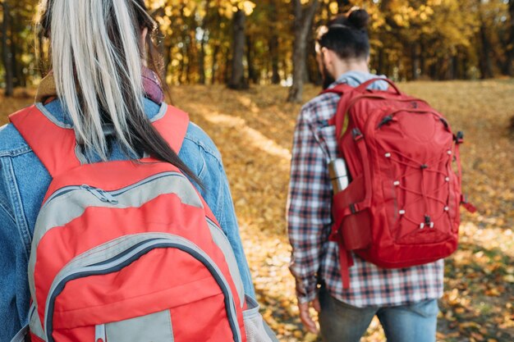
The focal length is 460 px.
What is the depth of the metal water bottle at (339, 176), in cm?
199.8
